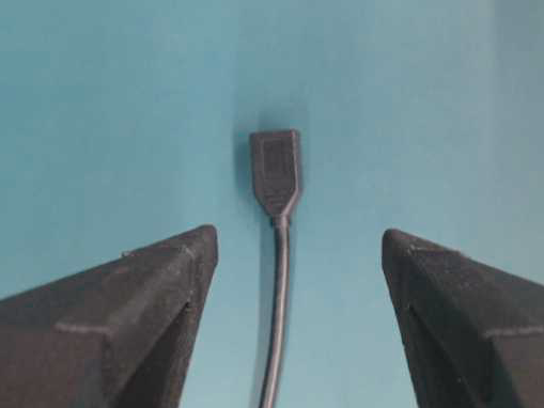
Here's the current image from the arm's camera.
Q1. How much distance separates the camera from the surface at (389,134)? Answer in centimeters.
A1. ~25.8 centimeters

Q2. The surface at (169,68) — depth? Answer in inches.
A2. ~10.2 inches

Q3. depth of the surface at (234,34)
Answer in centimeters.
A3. ~26.1 centimeters

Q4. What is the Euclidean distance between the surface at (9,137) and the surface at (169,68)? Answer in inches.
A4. ~2.6 inches

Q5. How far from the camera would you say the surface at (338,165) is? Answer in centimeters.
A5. ~25.9 centimeters

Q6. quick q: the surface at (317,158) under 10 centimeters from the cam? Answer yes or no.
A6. no

